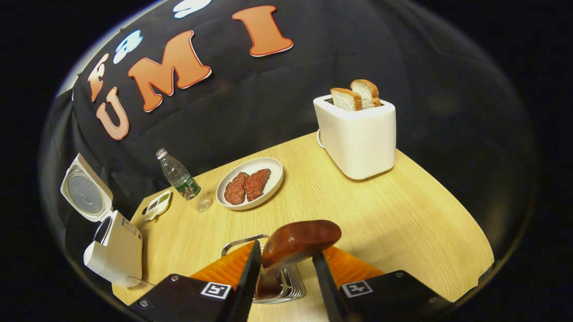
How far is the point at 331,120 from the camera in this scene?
0.32 m

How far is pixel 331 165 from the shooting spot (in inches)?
16.94

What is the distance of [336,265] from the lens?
3.70 inches

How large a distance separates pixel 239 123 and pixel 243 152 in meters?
0.15

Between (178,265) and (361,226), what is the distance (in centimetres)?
42.3

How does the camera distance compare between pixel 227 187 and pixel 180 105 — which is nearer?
pixel 227 187

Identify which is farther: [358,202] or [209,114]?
[209,114]

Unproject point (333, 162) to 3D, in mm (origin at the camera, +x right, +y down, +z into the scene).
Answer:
(127, 3, 438)

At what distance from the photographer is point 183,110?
55.4cm

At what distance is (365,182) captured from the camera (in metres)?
0.34

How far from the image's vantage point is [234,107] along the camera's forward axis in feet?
1.90

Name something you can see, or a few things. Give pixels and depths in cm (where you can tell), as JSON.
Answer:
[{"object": "cooker", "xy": [116, 250]}, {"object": "wire chopstick holder", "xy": [286, 291]}, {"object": "wooden spoon", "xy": [297, 243], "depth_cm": 8.1}, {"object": "white toaster", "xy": [358, 135], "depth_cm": 26.7}, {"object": "small water bottle", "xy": [178, 177]}, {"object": "wooden table", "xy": [392, 213], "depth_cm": 24.4}]

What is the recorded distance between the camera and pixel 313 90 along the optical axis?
575 mm

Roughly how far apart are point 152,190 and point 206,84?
81.5cm

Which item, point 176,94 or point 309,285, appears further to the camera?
point 176,94

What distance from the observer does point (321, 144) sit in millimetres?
526

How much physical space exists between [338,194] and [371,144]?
0.14 metres

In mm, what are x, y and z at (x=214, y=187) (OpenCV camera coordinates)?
(-245, 101, 524)
